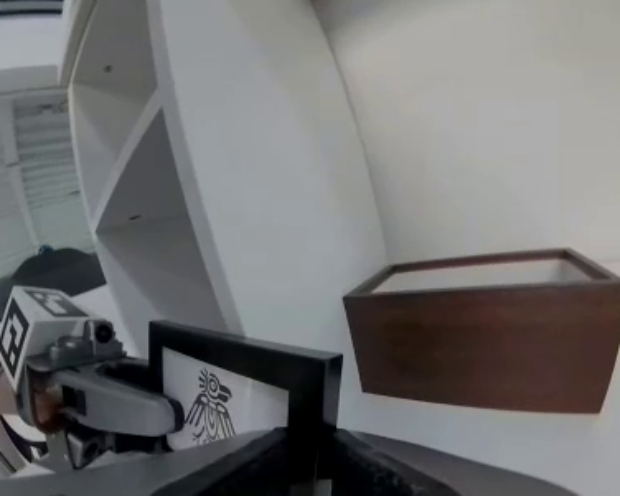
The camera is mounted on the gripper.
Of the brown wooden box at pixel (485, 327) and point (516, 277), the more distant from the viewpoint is point (516, 277).
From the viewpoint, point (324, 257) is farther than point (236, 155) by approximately 50 mm.
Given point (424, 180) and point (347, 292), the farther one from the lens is point (424, 180).
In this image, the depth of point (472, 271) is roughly 227 mm.
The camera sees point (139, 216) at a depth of 293 mm.
